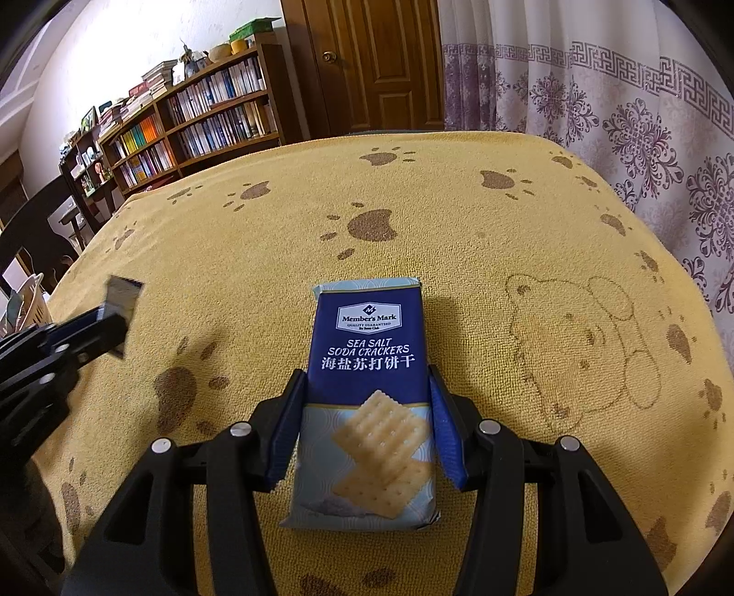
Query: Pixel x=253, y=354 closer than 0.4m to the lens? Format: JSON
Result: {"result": true}
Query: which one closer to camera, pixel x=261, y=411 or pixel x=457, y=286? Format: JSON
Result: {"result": "pixel x=261, y=411"}
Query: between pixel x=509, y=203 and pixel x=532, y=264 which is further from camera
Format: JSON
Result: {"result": "pixel x=509, y=203"}
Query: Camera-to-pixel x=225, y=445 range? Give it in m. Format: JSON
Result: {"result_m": 0.065}
